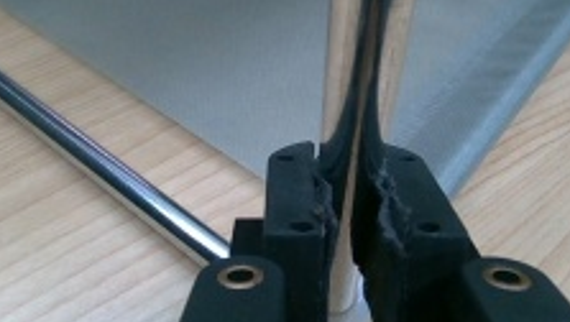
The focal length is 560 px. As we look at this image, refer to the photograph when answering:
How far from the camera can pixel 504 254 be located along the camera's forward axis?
0.162m

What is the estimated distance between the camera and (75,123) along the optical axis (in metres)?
0.192

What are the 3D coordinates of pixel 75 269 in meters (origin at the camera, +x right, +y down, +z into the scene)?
(-0.059, 0.031, 0.156)

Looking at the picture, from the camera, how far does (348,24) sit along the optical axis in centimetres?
7.5

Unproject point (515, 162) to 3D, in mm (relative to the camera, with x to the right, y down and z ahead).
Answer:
(77, 0, 185)

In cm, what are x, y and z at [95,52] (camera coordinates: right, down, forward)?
(-7.3, -4.2, 21.5)

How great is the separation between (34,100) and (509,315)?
0.177m

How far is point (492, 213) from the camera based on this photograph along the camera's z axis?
0.171 meters

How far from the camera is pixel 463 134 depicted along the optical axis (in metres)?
0.192

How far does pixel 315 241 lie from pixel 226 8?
0.177 metres

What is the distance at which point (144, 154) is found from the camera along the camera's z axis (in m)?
0.184

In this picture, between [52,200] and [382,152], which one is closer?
[382,152]

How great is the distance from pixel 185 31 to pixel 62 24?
1.99 inches

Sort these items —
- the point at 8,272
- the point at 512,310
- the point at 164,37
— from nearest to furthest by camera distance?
1. the point at 512,310
2. the point at 8,272
3. the point at 164,37

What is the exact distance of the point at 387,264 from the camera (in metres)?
0.082

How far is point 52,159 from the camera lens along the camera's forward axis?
181 millimetres

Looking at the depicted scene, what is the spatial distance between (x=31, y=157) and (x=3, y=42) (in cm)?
6.5

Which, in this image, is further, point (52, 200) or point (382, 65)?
point (52, 200)

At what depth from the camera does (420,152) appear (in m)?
0.186

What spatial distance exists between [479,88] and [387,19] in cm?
14.6

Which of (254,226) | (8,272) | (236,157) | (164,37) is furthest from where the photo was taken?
(164,37)

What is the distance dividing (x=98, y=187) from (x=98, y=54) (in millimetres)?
65

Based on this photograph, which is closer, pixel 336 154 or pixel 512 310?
pixel 512 310
